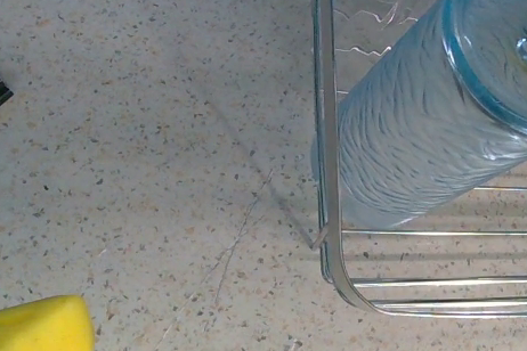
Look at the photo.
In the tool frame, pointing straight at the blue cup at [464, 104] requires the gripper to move up.
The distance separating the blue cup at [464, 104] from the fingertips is 8.6 cm.
